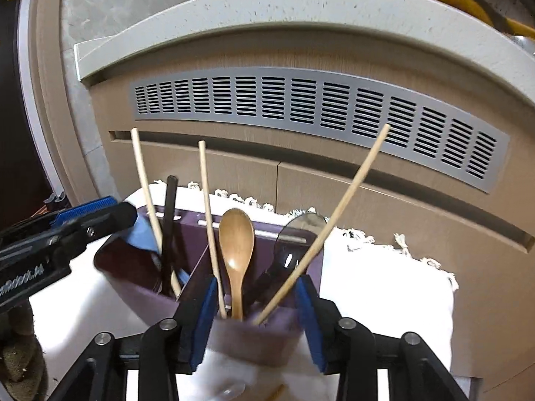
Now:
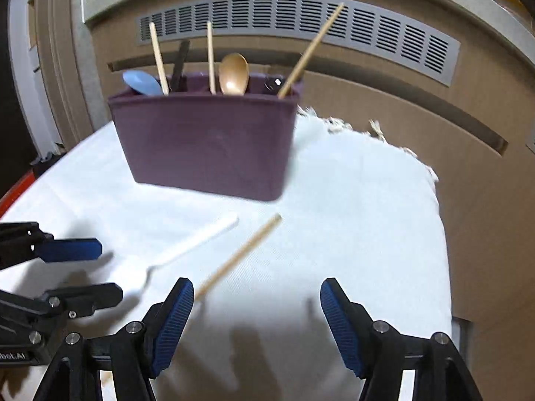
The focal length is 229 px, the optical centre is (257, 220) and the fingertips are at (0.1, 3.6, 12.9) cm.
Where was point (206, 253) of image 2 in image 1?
out of view
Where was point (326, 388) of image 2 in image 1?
out of view
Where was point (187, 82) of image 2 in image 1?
[182, 231]
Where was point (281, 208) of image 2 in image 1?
[286, 373]
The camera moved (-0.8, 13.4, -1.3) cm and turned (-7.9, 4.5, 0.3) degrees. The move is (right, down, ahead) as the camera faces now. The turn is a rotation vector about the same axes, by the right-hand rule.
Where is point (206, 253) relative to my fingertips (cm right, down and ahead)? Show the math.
Same point in image 1: out of view, so can't triangulate
Depth by eye ≈ 18.1 cm
Right of the camera = (x − centre x) × depth ÷ focal length = (206 − 257) × 18.1 ÷ 229 = -4.0 cm
Down from the camera = (y − centre y) × depth ÷ focal length = (253 − 220) × 18.1 ÷ 229 = 2.6 cm
From the fingertips = (right, down, depth) − fingertips = (-4.0, 2.6, 18.1) − (0.1, 3.6, 12.9) = (-4.1, -1.0, 5.2) cm
Would closing now pinch that exact spot? no
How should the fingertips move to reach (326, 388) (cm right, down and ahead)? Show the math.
Same point in image 1: out of view, so can't triangulate
Depth by eye ≈ 11.3 cm
Right of the camera ≈ 4.5 cm
Down from the camera ≈ 10.9 cm
From the fingertips = (right, down, depth) − fingertips = (4.5, 10.9, 11.3) − (0.1, 3.6, 12.9) = (4.4, 7.3, -1.6) cm
Would closing now pinch that exact spot? no
